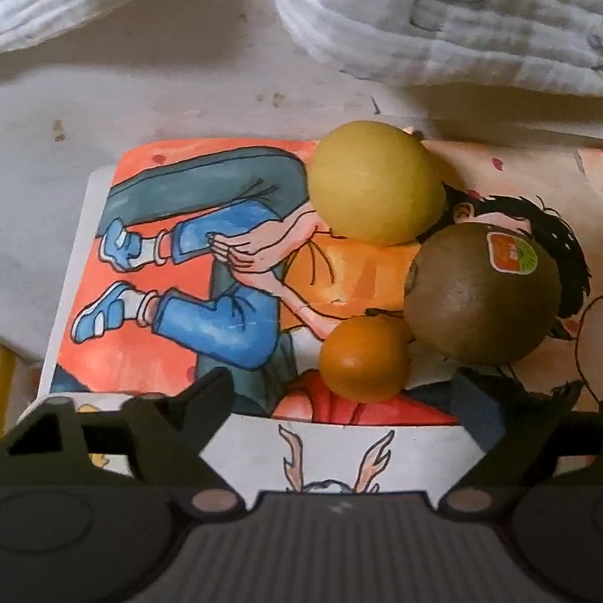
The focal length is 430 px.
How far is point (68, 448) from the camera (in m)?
0.066
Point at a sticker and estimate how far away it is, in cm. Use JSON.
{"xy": [511, 252], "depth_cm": 15.1}
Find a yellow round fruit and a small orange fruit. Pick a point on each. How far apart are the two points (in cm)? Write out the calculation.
Yellow round fruit: pixel (374, 186), depth: about 17.5 cm
Small orange fruit: pixel (365, 358), depth: about 15.6 cm
Gap across the image: about 6.7 cm
Depth gap = 17.5 - 15.6 = 1.9 cm
Straight-line distance = sqrt(gap across the image^2 + depth gap^2) = sqrt(6.7^2 + 1.9^2) = 7.0 cm
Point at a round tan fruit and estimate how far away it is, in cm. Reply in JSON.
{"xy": [482, 287], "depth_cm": 14.8}
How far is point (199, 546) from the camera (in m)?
0.048
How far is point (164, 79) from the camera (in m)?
0.204
